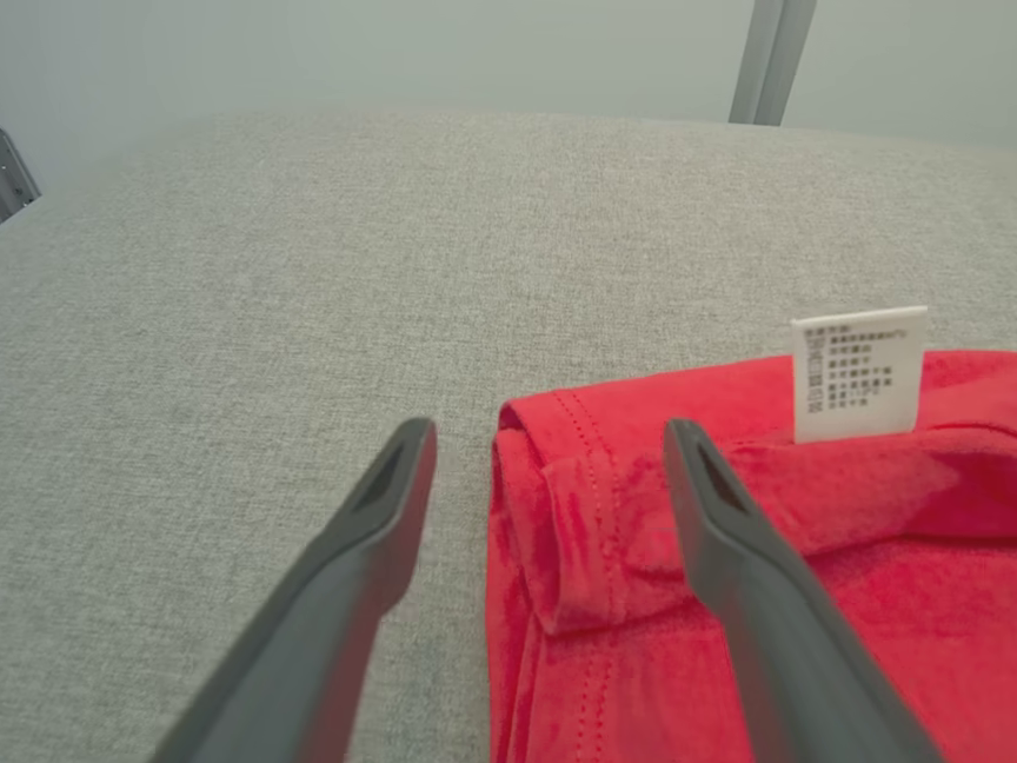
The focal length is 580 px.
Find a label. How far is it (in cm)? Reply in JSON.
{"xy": [857, 372], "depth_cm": 12.3}
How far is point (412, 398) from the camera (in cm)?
19.4
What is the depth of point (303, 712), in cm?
6.0
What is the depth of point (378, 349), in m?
0.21
